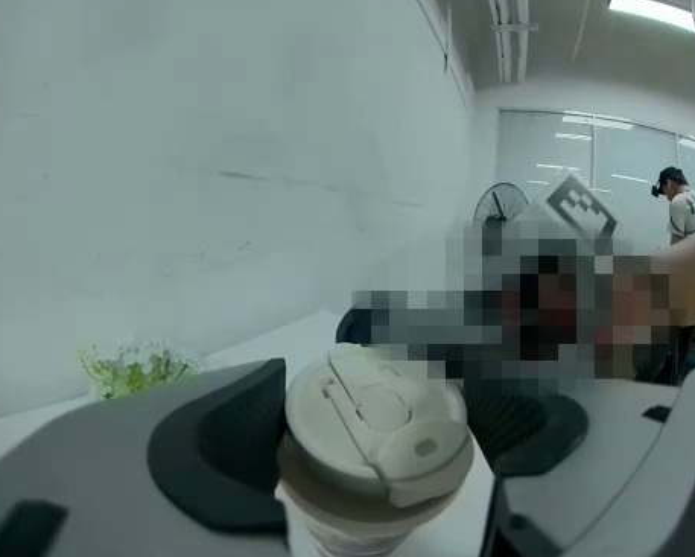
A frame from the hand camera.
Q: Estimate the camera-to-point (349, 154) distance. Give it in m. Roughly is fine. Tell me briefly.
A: About 0.60 metres from the camera.
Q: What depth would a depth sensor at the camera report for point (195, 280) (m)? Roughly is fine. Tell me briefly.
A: Point (195, 280) sits about 0.36 metres away.
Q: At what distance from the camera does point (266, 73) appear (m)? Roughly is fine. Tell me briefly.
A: 0.34 metres, roughly.
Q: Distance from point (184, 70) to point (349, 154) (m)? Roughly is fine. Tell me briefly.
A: Approximately 0.45 metres.
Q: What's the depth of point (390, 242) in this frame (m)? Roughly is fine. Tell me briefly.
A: Depth: 0.93 metres.
